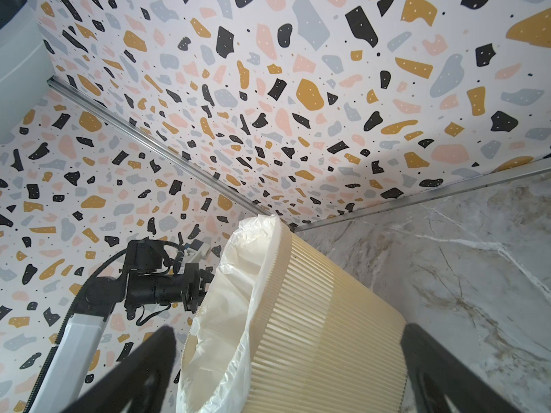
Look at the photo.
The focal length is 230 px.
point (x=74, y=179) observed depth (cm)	77
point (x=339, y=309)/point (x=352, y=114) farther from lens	point (x=352, y=114)
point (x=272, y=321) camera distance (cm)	26
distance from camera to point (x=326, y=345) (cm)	29
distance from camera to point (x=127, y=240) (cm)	81
